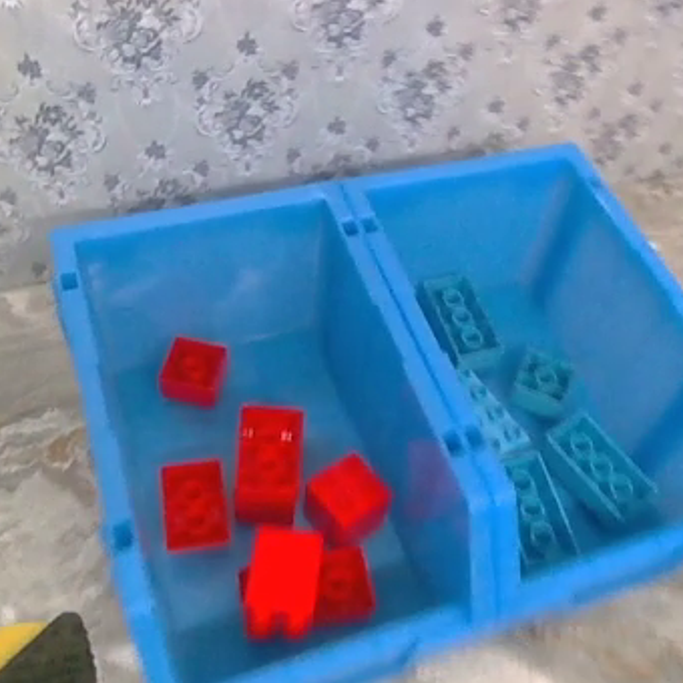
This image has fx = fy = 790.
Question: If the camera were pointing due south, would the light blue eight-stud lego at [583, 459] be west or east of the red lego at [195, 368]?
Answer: west

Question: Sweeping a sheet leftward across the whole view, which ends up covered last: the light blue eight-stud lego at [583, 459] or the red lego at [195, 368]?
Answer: the red lego

